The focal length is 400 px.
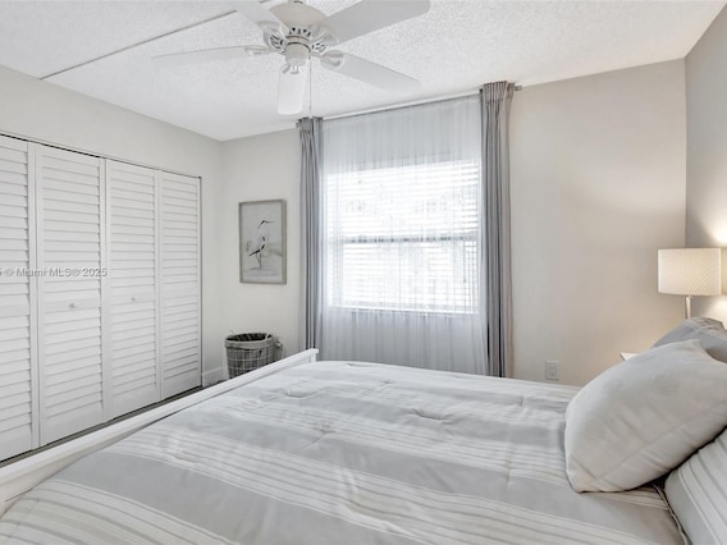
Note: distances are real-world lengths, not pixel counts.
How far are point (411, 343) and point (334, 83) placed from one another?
2.01 metres

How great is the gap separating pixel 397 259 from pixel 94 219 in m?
2.34

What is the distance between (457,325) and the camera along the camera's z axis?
3.08 meters

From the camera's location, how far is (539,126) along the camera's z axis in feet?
9.47

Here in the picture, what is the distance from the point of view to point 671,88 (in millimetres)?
2589

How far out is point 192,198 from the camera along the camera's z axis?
12.5ft

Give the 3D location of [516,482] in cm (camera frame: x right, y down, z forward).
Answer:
(39, 53, 104)

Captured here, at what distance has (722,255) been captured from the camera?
213 cm

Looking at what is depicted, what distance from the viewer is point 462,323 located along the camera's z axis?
10.1 feet

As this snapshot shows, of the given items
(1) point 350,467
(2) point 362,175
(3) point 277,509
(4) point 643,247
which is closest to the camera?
(3) point 277,509

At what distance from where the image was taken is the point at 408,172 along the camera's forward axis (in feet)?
10.5

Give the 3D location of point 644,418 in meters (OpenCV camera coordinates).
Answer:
(0.70, 0.36, 1.03)

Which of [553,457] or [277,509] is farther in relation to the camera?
[553,457]

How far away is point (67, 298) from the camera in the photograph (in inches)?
112

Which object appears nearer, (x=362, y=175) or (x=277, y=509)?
(x=277, y=509)

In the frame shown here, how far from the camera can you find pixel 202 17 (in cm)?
201

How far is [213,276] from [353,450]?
3.27 metres

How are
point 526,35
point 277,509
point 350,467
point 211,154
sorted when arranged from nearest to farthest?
1. point 277,509
2. point 350,467
3. point 526,35
4. point 211,154

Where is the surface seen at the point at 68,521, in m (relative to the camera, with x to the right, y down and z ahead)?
(-0.69, 0.58, 0.92)

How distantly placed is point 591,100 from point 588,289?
1272 millimetres

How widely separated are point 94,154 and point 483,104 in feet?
9.54

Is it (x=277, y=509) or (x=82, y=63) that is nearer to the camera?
(x=277, y=509)

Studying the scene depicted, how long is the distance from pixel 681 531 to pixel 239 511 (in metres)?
0.96
